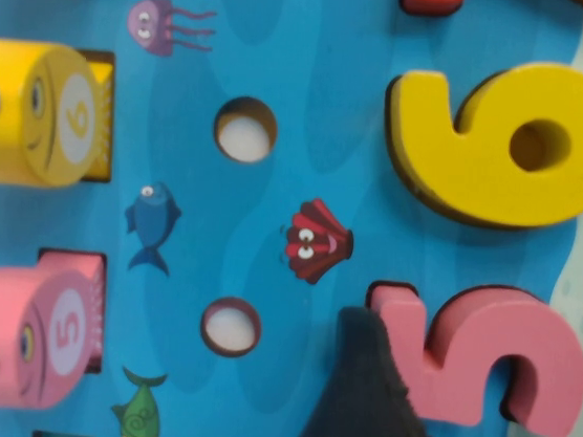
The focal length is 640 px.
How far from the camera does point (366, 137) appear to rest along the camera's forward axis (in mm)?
116

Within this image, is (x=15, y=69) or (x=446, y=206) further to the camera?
(x=446, y=206)

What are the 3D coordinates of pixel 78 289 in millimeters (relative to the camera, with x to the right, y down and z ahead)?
(-37, 13, 112)

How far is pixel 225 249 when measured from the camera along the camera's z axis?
0.394 feet

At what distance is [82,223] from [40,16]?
0.128 feet

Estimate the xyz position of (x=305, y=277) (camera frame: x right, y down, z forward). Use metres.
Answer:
(0.003, 0.011, 0.120)

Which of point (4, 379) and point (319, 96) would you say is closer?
point (4, 379)

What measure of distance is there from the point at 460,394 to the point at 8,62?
89mm

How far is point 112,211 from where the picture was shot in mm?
121

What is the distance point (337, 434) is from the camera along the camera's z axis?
7.1 centimetres

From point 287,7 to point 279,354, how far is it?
2.53 inches

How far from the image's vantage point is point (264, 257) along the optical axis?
0.393ft

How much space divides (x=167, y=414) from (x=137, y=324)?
0.019 m

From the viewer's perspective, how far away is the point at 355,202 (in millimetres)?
117

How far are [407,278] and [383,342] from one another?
23 millimetres

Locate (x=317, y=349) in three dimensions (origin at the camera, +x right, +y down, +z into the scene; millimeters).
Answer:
(5, 25, 121)

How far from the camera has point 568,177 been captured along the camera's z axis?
10.8cm

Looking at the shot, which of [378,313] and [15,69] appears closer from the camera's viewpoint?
[15,69]

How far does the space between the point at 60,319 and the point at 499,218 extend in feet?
0.246

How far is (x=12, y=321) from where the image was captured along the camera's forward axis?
9.2 cm

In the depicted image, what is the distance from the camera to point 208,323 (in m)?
0.122
